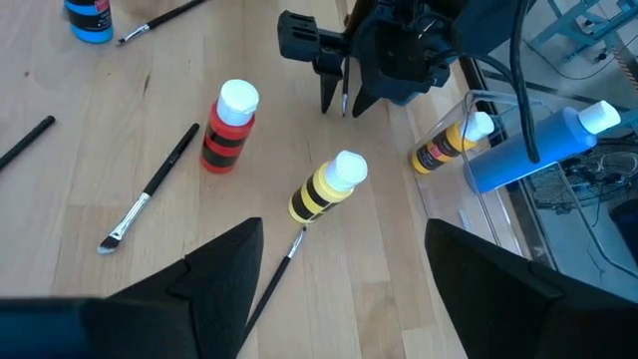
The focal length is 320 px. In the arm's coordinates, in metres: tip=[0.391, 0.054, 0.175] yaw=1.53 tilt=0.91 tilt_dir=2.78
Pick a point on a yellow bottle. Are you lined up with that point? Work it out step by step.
Yellow bottle: pixel (450, 148)
Going straight down, the gripper lands at: (241, 299)
Offset right in the image ≈ 0.203 m
Offset up in the image ≈ 0.163 m
Image right, in the arm's axes = (cos(yaw), sin(yaw)) = (cos(1.53), sin(1.53)) = (0.041, 0.999)
Image up, in the arm's axes = (-sin(yaw), cos(yaw)) = (-0.999, 0.041)
Move = offset right * image right + offset up * image up = 0.203 * (0.041, 0.999) + 0.163 * (-0.999, 0.041) = (-0.155, 0.209) m
New position = tip + move = (0.391, 0.054) + (-0.155, 0.209) = (0.236, 0.263) m
Length of the move = sqrt((-0.155)^2 + 0.209^2) = 0.260 m
Lined up (within 0.02 m)? 0.260 >= 0.02, so no
